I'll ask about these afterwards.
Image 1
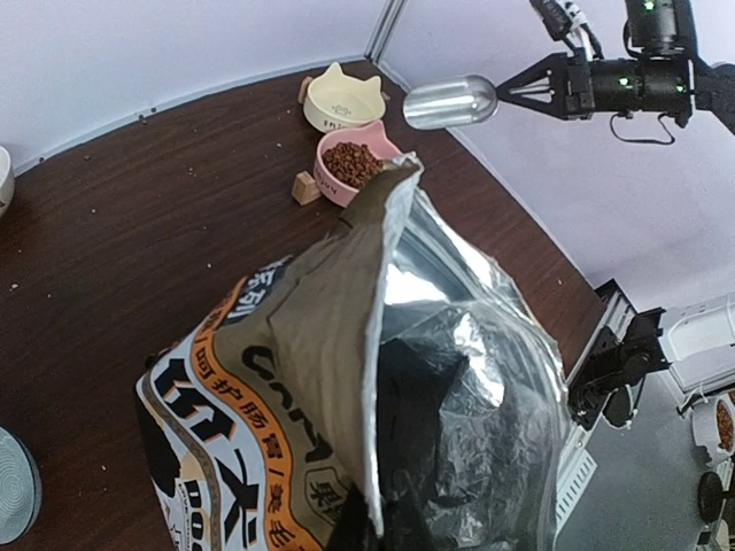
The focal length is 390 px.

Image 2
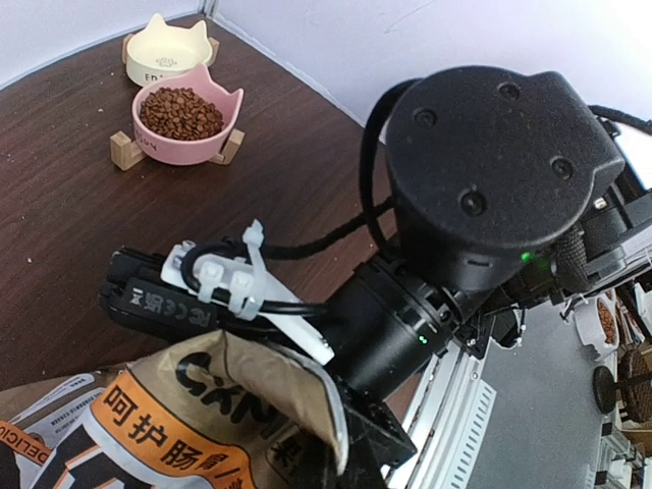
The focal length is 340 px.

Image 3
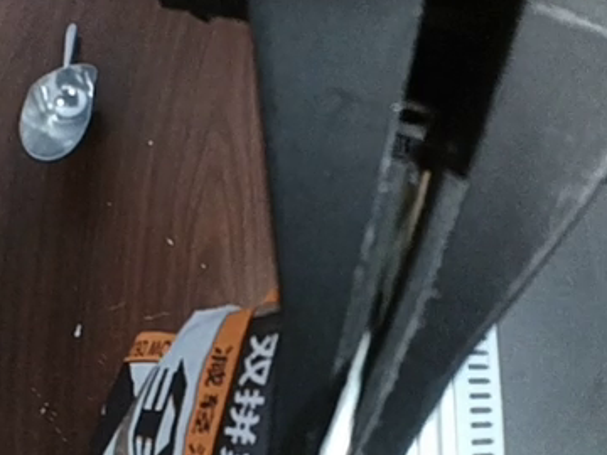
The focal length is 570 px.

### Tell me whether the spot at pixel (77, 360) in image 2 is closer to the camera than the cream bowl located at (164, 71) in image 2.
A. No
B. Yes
B

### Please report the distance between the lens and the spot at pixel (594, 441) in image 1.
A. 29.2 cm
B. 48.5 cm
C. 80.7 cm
B

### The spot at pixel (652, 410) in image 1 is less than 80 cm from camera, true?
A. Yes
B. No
A

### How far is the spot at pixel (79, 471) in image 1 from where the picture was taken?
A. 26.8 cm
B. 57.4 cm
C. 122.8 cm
A

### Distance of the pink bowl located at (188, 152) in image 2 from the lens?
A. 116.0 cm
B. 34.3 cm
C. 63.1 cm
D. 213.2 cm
B

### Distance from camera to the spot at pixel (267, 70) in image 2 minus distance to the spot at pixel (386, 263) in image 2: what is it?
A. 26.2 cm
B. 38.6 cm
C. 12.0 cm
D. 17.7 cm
B

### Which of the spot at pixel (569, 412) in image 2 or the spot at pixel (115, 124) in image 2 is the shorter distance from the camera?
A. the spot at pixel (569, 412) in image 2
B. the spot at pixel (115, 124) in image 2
B

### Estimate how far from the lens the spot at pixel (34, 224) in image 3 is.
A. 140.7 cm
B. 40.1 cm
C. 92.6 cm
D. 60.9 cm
B

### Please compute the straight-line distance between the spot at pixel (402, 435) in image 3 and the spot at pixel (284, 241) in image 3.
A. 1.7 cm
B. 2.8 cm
B

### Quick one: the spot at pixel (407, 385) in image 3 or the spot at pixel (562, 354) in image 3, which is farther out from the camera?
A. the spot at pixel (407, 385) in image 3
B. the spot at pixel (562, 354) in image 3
B

